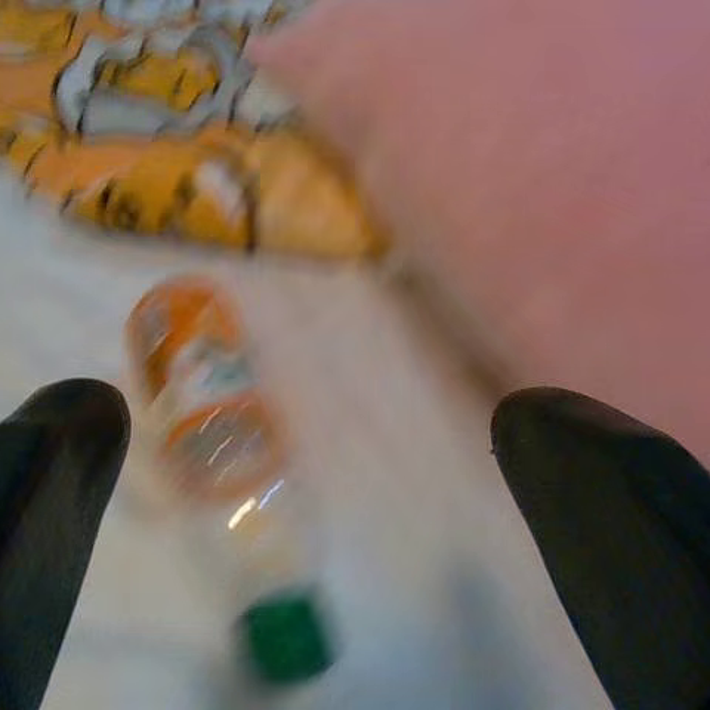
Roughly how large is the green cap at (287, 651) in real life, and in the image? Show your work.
True span ≈ 3.0 cm
Edges: (268, 596), (299, 683)
Span in pixels = sqrt((299 - 268)^2 + (683 - 596)^2) = 92 px
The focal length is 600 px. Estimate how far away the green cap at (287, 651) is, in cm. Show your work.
Distance from the camera = focal length * true span / span in pixels = 600 * 3.0 / 92 = 19.6 cm
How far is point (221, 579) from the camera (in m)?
0.243
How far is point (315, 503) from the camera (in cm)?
26.5
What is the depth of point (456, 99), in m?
0.248
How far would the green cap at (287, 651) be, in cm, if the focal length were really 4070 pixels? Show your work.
Distance from the camera = focal length * true span / span in pixels = 4070 * 3.0 / 92 = 132.7 cm
